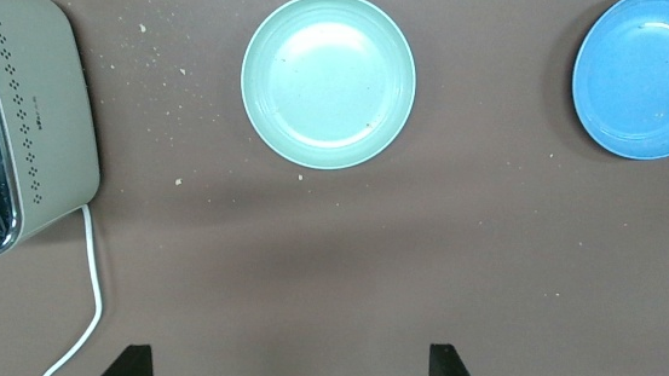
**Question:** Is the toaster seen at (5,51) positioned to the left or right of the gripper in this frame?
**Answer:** Looks like left.

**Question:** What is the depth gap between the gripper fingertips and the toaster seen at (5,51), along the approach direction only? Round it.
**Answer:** Roughly 25 centimetres ahead of the tips.

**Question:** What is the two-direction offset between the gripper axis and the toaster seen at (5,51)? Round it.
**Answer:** The gripper should go 26 centimetres left and 15 centimetres up.

